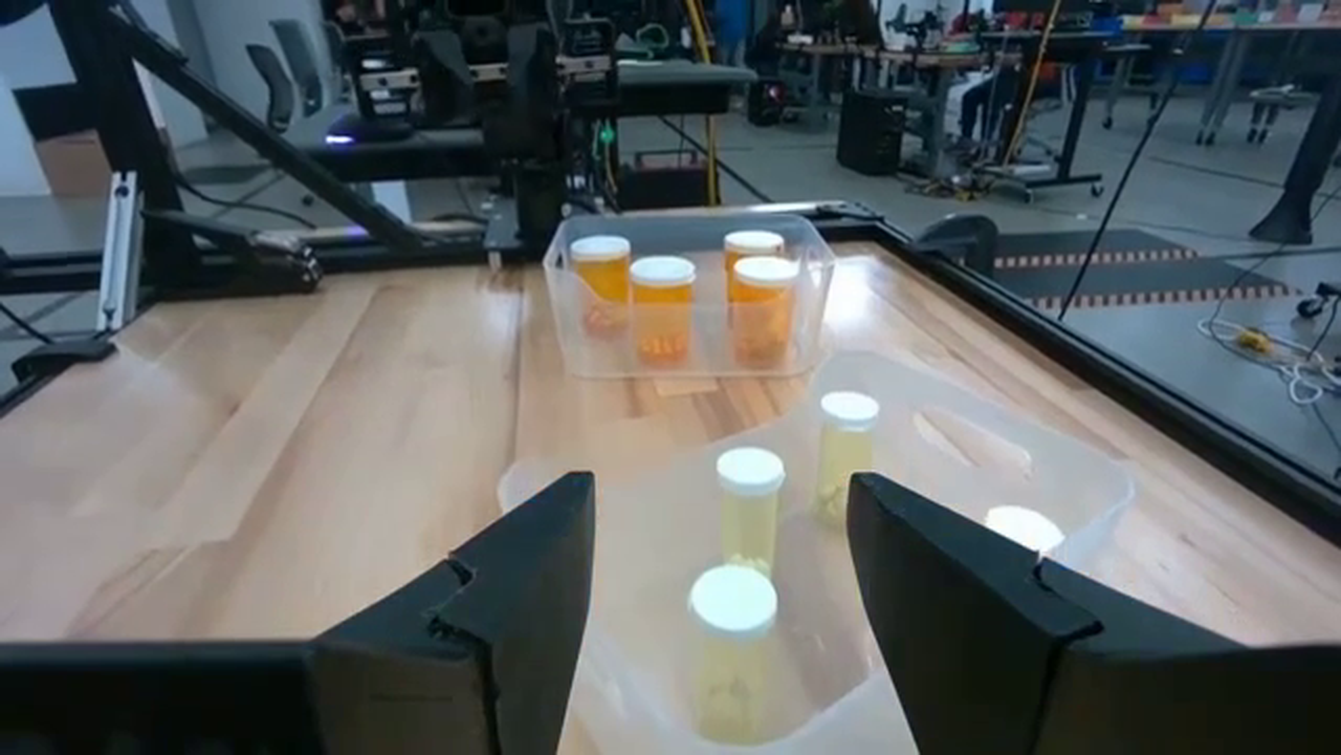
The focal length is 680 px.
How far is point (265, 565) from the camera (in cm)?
32.0
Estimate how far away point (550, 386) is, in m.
0.483
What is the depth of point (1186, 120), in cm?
545.4
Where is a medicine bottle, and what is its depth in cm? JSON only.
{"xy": [751, 472], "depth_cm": 27.1}
